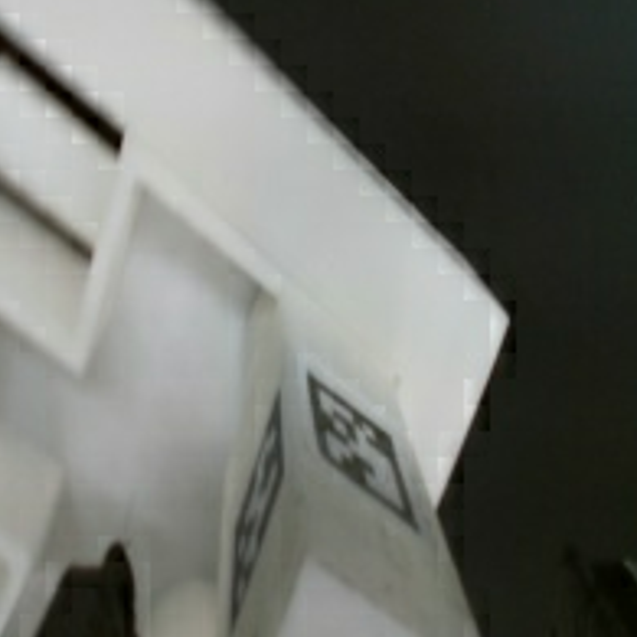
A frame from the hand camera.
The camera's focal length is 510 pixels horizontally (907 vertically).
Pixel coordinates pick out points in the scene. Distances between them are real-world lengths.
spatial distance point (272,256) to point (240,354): 0.04m
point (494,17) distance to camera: 0.15m
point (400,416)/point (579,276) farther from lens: Point (579,276)
